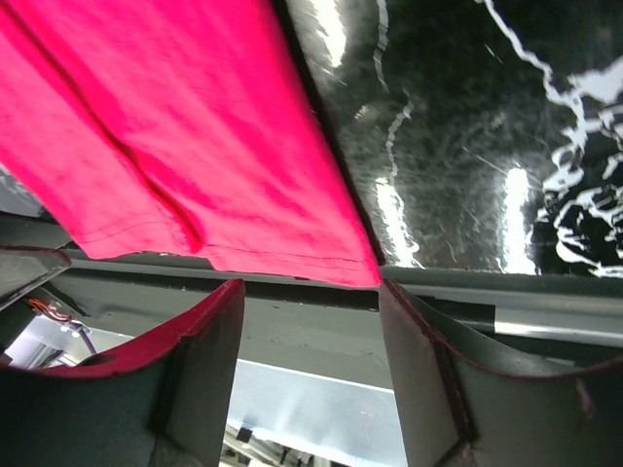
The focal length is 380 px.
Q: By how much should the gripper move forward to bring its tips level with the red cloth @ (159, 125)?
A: 2.4 inches
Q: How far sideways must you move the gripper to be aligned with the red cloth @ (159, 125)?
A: Left 2.6 inches
